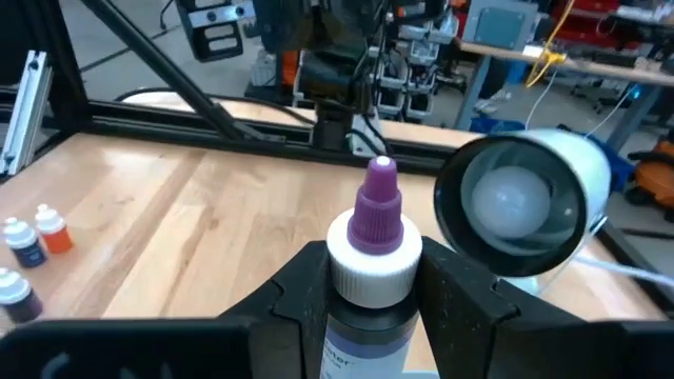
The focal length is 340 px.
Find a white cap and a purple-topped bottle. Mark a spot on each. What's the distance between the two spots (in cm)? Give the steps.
White cap: pixel (50, 221), depth ≈ 29.5 cm
Purple-topped bottle: pixel (373, 240), depth ≈ 9.2 cm
Difference across the image ≈ 26.1 cm
Depth difference = 29.5 - 9.2 = 20.3 cm
Straight-line distance = √(difference across the image² + depth difference²) = √(26.1² + 20.3²) = 33.1 cm
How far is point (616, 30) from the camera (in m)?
3.181
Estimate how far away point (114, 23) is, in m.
0.392
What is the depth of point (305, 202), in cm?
42.4
